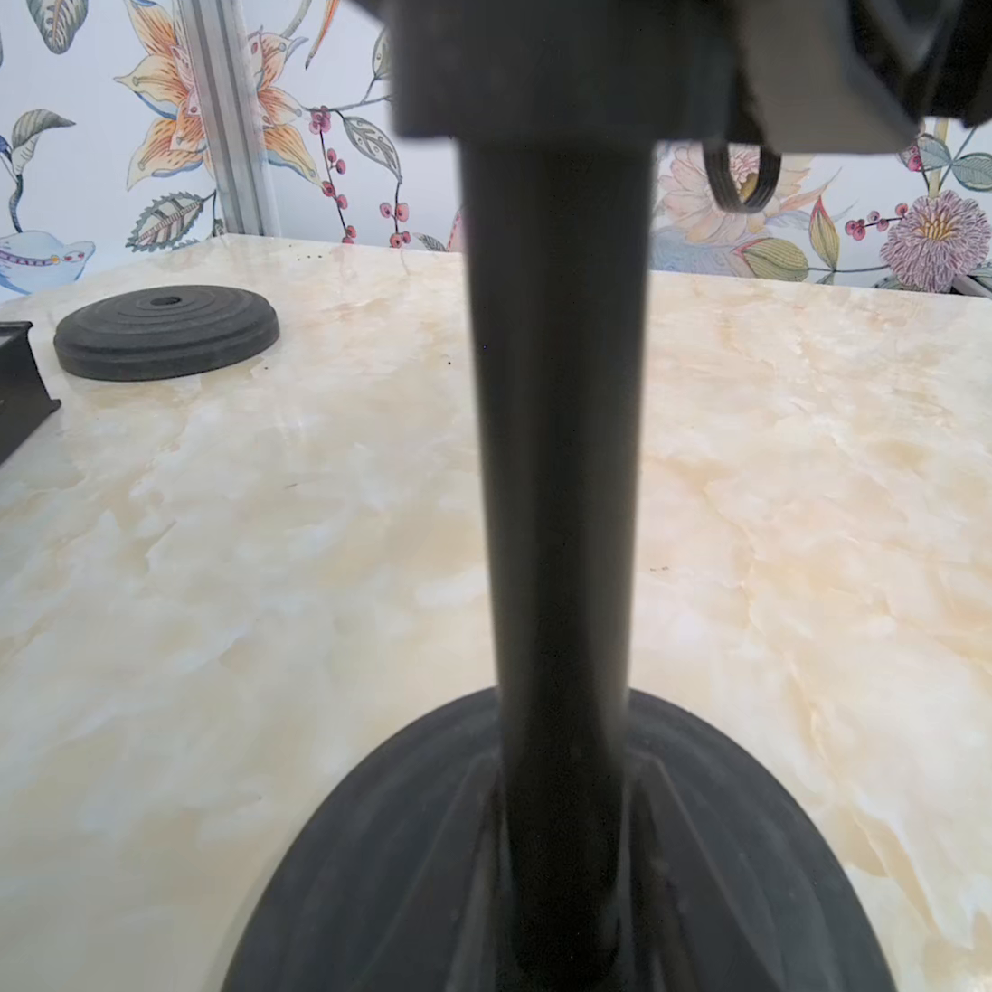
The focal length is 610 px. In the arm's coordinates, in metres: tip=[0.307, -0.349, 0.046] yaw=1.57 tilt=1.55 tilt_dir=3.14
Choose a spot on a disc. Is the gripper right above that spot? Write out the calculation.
Disc: pixel (152, 334)
Going straight down, the gripper lands at: (563, 949)
Gap right in the picture ≈ -0.219 m
Gap up in the picture ≈ 0.253 m
Picture right, in the arm's axes = (cos(yaw), sin(yaw)) = (cos(1.57), sin(1.57)) = (0.001, 1.000)
Picture up, in the arm's axes = (-sin(yaw), cos(yaw)) = (-1.000, 0.001)
Move = gap right × picture right + gap up × picture up = -0.219 × (0.001, 1.000) + 0.253 × (-1.000, 0.001) = (-0.253, -0.219) m
New position = tip + move = (0.307, -0.349) + (-0.253, -0.219) = (0.054, -0.568) m
Distance to move = √((-0.253)² + (-0.219)²) = 0.335 m
Lined up (within 0.02 m)? 0.335 ≥ 0.02, so no
